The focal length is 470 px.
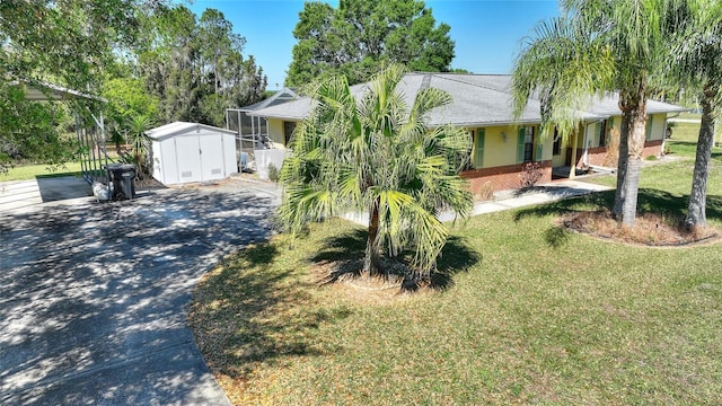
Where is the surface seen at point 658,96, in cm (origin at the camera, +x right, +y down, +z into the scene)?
(673, -241, 1053)

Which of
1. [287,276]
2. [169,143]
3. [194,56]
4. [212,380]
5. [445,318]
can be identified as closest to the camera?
[212,380]

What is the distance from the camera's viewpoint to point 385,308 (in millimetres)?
7371

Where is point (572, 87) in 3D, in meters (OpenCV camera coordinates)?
(4.17, -2.28, 9.16)

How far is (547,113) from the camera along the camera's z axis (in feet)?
33.7

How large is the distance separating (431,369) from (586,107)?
22.1ft

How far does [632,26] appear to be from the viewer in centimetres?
899

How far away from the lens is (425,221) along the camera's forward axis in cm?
673

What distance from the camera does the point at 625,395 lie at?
5.18 m

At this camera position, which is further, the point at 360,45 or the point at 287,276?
the point at 360,45

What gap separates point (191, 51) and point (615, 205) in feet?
101

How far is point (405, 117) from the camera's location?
781cm

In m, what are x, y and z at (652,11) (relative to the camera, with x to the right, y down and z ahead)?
(5.56, -3.64, 8.87)

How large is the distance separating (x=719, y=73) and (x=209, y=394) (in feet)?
34.6

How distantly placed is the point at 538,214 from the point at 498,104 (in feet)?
17.3

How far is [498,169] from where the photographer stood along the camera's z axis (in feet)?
52.1

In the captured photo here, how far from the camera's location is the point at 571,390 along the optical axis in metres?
5.28

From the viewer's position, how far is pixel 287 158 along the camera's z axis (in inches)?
303

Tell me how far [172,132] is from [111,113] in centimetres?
905

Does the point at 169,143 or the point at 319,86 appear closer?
the point at 319,86

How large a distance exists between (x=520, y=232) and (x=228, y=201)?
357 inches

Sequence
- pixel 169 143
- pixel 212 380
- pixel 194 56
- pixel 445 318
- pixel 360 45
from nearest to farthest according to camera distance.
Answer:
1. pixel 212 380
2. pixel 445 318
3. pixel 169 143
4. pixel 194 56
5. pixel 360 45

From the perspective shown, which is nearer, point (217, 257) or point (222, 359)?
point (222, 359)
